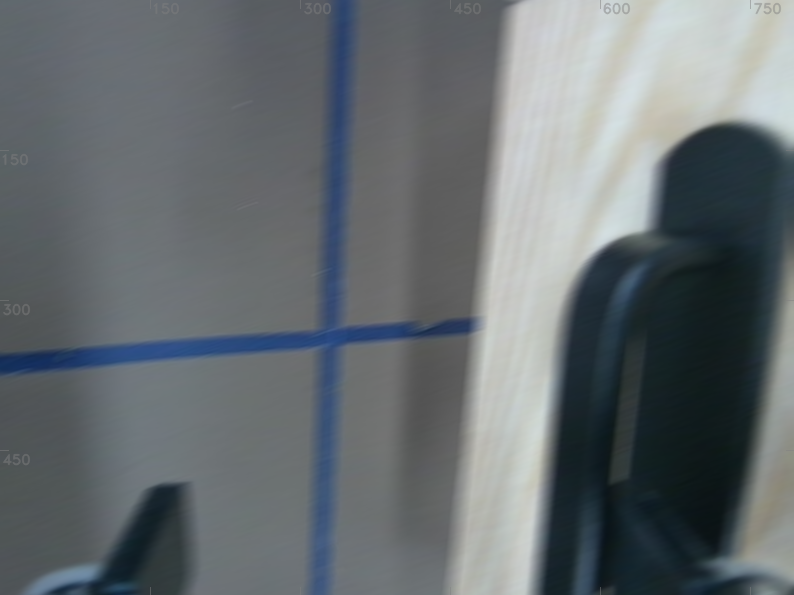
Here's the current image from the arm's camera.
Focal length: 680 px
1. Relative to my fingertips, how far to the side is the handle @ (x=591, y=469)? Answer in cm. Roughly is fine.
I'd say 4 cm right.
